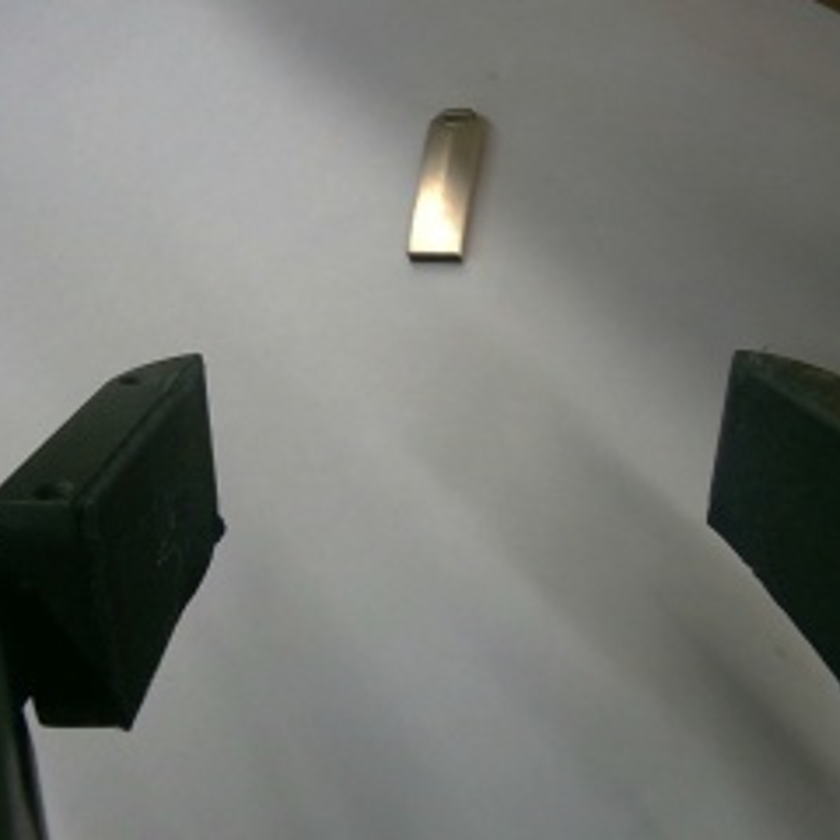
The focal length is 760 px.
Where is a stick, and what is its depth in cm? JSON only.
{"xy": [449, 187], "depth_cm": 16.9}
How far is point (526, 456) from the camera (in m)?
0.143
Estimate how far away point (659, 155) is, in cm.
16.1
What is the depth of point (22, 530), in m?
0.068
